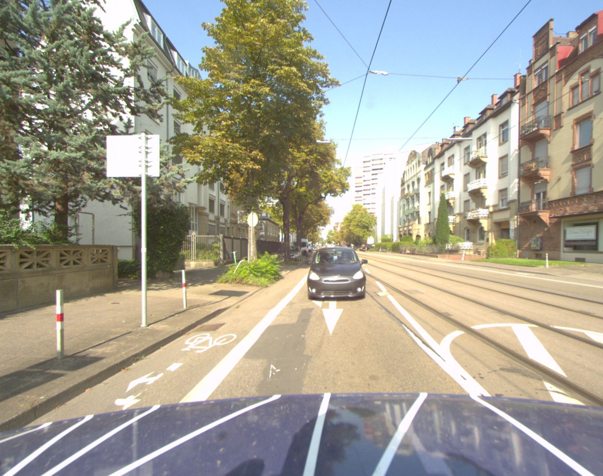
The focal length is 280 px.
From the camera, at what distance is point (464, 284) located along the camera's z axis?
10.8 meters

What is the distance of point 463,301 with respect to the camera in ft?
24.5

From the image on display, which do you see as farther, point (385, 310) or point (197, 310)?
point (197, 310)

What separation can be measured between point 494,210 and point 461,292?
87.8 ft

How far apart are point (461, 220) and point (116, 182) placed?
40.6 m

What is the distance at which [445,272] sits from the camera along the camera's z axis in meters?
15.6

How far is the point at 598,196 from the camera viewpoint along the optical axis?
1803cm

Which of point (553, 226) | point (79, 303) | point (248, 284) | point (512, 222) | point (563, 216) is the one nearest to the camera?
point (79, 303)

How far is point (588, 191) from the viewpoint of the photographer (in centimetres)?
1907

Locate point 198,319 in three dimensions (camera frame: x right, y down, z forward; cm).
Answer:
(-229, 186, 662)

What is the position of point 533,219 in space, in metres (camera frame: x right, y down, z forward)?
(21.13, -1.71, 23.97)

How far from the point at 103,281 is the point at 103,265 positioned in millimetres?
482

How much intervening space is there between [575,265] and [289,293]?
19.1 m

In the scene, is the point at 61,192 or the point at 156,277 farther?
the point at 156,277

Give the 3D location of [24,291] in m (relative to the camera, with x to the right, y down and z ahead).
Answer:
(-5.94, 1.18, 6.73)

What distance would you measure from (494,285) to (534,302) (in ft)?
10.7

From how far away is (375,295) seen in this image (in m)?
8.93

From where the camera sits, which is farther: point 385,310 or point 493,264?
point 493,264

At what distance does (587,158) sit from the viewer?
19.1 meters

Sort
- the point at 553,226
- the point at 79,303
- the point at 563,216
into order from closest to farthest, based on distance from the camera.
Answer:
the point at 79,303
the point at 563,216
the point at 553,226

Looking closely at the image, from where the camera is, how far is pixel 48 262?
7.36 meters

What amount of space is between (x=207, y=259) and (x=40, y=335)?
15155 millimetres

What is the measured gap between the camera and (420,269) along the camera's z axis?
57.8 feet
